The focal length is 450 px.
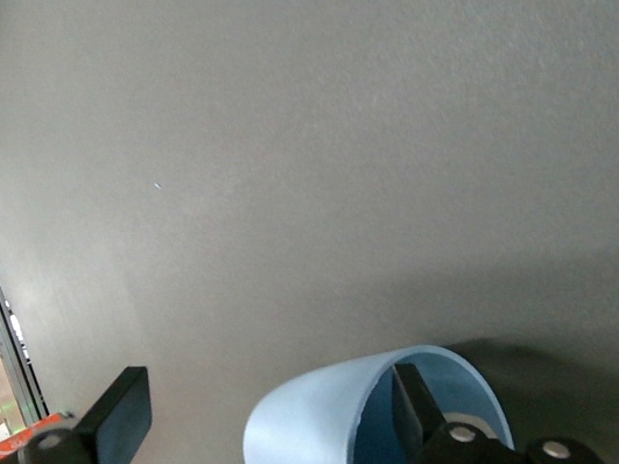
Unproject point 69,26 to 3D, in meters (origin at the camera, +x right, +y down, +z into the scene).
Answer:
(-0.203, -0.174, 0.373)

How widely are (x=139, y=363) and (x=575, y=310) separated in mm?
425

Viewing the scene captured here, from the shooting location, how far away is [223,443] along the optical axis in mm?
365

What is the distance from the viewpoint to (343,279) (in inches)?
8.57

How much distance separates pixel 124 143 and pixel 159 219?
0.226 ft

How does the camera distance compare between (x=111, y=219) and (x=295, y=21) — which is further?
(x=111, y=219)

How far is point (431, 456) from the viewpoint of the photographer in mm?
100

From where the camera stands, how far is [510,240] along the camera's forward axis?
15.5cm

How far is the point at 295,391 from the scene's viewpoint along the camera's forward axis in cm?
18.9

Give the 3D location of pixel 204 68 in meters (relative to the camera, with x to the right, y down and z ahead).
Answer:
(-0.060, -0.093, 0.253)

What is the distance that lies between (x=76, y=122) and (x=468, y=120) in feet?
1.26

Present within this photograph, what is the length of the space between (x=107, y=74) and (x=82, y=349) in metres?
0.44

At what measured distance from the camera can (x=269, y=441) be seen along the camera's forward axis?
0.606ft

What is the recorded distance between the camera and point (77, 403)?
0.76m

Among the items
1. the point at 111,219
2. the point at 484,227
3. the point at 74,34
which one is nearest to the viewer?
the point at 484,227

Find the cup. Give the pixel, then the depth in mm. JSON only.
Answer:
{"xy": [314, 437], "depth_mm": 154}

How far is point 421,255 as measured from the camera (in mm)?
183

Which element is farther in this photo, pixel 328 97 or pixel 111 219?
pixel 111 219
